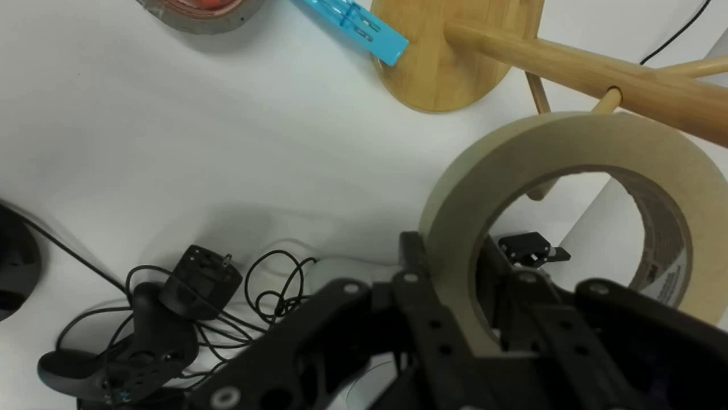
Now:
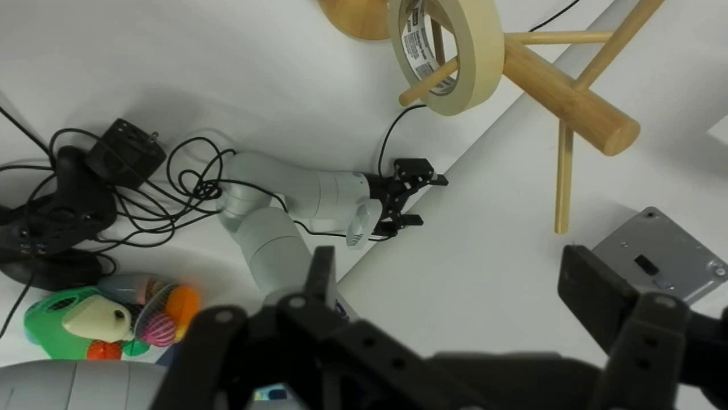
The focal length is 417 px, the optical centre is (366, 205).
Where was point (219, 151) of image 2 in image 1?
[298, 262]
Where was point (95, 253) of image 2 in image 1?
[185, 390]
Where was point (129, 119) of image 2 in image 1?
[202, 243]
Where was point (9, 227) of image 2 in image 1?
[91, 378]
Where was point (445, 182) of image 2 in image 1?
[566, 256]
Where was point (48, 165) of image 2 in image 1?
[126, 305]
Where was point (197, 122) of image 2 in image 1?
[272, 234]
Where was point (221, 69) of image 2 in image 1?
[290, 175]
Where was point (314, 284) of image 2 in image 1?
on the gripper
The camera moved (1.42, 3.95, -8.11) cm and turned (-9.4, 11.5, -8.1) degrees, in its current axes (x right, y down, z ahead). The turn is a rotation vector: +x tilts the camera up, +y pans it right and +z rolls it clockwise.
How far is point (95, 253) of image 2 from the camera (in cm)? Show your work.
In image 1: (185, 390)
Lens distortion: small
With the camera's turn undone = (185, 390) rotated by (9.4, -11.5, 8.1) degrees = (66, 295)
Shift in y = 295 - 253 = 42 px
Pixels from centre = 295 - 205 = 90 px
Depth = (focal length × move down - pixels from centre × move ahead) / shift = (417 × 3.95 - 90 × (-8.11)) / 42 = (1647.15 - (-729.9)) / 42 = 2377.05 / 42 = 56.6 cm
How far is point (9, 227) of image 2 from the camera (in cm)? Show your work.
In image 1: (91, 378)
Lens distortion: small
With the camera's turn undone = (91, 378) rotated by (9.4, -11.5, 8.1) degrees = (-51, 275)
Shift in x = -51 - 9 = -60 px
Pixels from centre = -51 - 366 = -417 px
Depth = (focal length × move right - pixels from centre × move ahead) / shift = (417 × 1.42 - (-417) × (-8.11)) / (-60) = (592.14 - 3381.87) / (-60) = -2789.73 / (-60) = 46.5 cm
